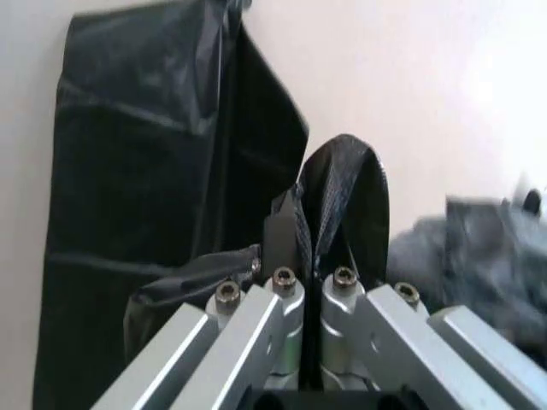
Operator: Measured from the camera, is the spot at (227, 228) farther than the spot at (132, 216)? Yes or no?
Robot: Yes
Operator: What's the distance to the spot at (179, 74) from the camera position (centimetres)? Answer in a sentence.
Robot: It's roughly 28.1 centimetres from the lens.
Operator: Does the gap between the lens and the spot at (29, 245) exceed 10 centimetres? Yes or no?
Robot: Yes
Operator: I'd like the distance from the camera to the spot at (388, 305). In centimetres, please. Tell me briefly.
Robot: About 7.5 centimetres from the camera.
